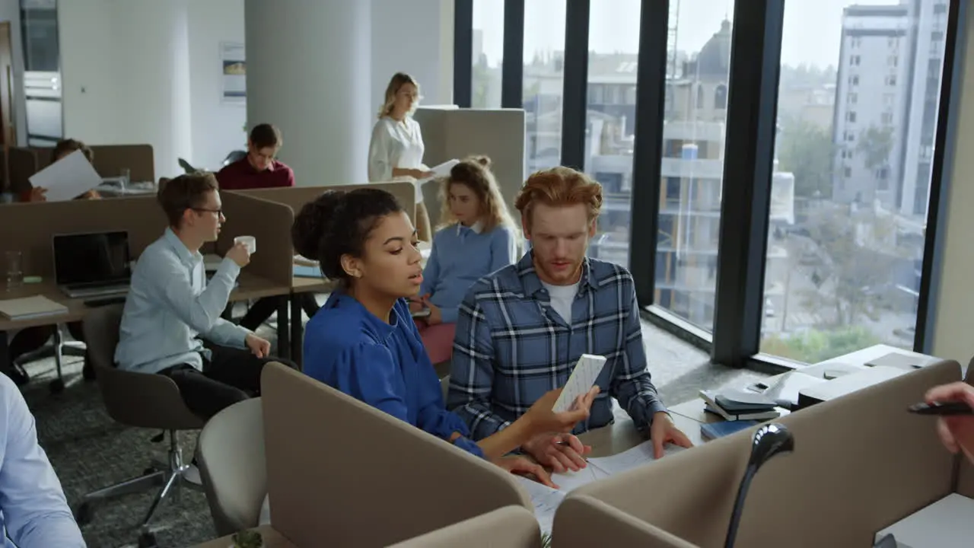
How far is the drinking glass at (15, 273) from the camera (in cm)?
408.2
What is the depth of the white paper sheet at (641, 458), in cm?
205.7
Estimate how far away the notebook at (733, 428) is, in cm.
227.3
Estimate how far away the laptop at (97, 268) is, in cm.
417.6
